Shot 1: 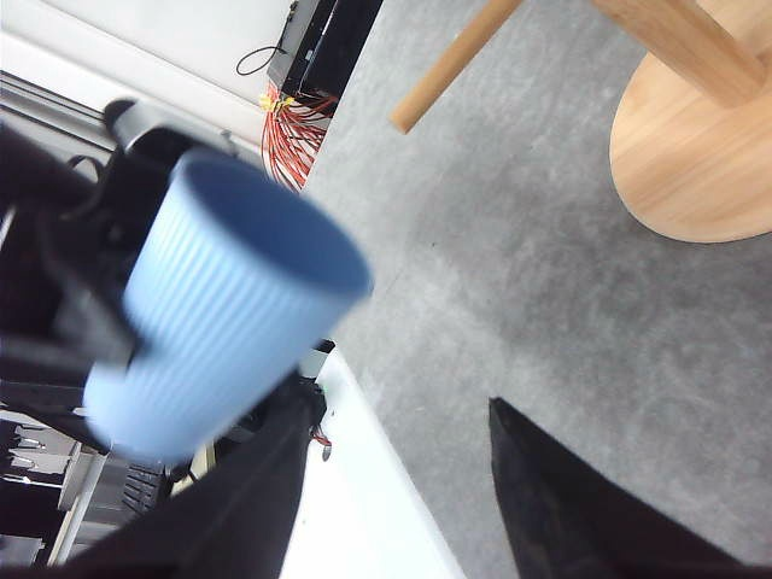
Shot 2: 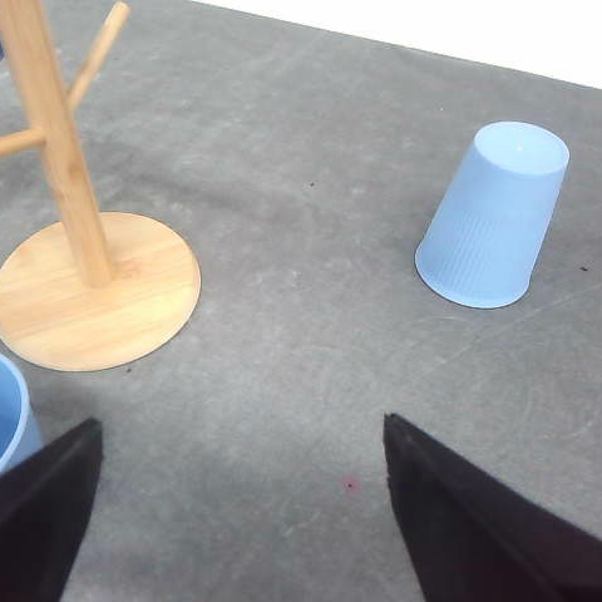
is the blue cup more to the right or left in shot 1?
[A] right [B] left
[B]
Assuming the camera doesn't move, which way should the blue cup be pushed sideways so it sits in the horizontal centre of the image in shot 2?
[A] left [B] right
[A]
